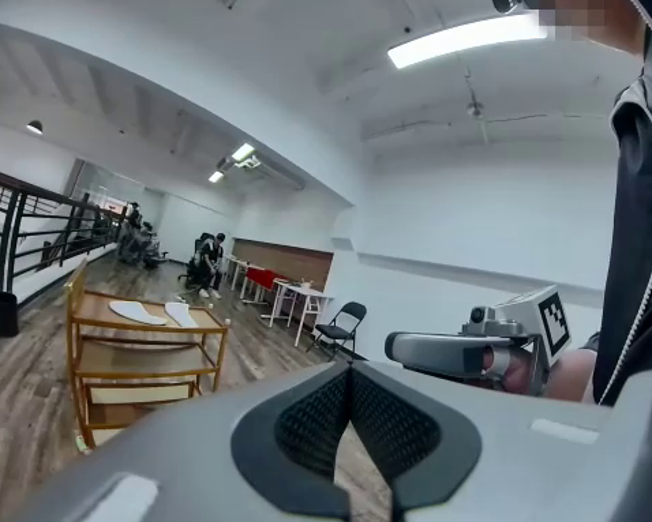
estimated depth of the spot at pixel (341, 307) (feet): 9.4
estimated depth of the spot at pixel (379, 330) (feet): 8.0
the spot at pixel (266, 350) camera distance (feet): 7.4
